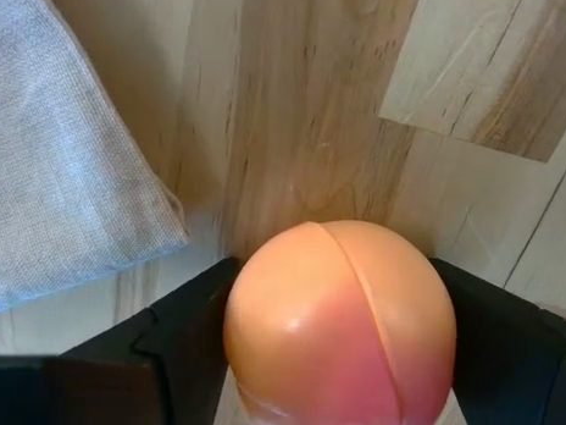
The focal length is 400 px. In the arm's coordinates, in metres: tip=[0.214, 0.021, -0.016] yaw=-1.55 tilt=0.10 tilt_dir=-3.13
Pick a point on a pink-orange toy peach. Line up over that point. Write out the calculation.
Pink-orange toy peach: at (339, 323)
Where the gripper would land: (339, 280)
Offset right in the image ≈ -0.003 m
Offset up in the image ≈ 0.014 m (measured parallel to the ground, though from here the point appears below the landing spot)
Image right, in the arm's axes = (cos(yaw), sin(yaw)) = (cos(-1.55), sin(-1.55)) = (0.021, -1.000)
Image up, in the arm's axes = (-sin(yaw), cos(yaw)) = (1.000, 0.021)
Move = offset right × image right + offset up × image up = -0.003 × (0.021, -1.000) + 0.014 × (1.000, 0.021) = (0.014, 0.003) m
New position = tip + move = (0.214, 0.021) + (0.014, 0.003) = (0.228, 0.024) m
Distance to move = √(0.014² + 0.003²) = 0.014 m
Lined up before the move (within 0.02 m)? 0.014 < 0.02, so yes
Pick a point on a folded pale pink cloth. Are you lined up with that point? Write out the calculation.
Folded pale pink cloth: at (20, 158)
Where the gripper would land: (339, 280)
Offset right in the image ≈ -0.074 m
Offset up in the image ≈ 0.038 m
Image right, in the arm's axes = (cos(yaw), sin(yaw)) = (cos(-1.55), sin(-1.55)) = (0.021, -1.000)
Image up, in the arm's axes = (-sin(yaw), cos(yaw)) = (1.000, 0.021)
Move = offset right × image right + offset up × image up = -0.074 × (0.021, -1.000) + 0.038 × (1.000, 0.021) = (0.036, 0.075) m
New position = tip + move = (0.214, 0.021) + (0.036, 0.075) = (0.250, 0.096) m
Distance to move = √(0.036² + 0.075²) = 0.083 m
Lined up (within 0.02 m)? 0.083 ≥ 0.02, so no
